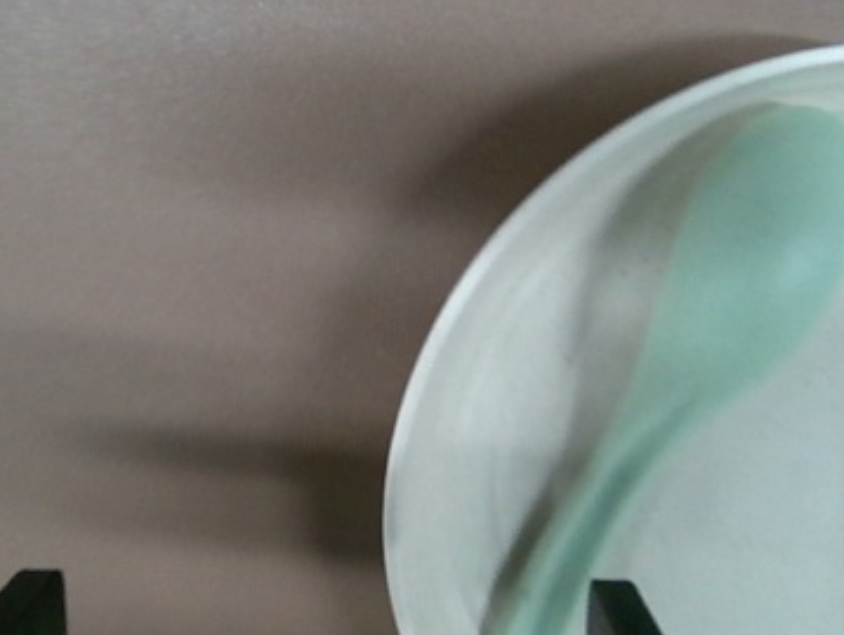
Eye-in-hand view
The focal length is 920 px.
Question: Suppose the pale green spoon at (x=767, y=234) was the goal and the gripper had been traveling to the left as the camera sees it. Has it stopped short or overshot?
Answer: overshot

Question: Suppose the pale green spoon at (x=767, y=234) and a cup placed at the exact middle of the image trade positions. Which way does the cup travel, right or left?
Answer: right

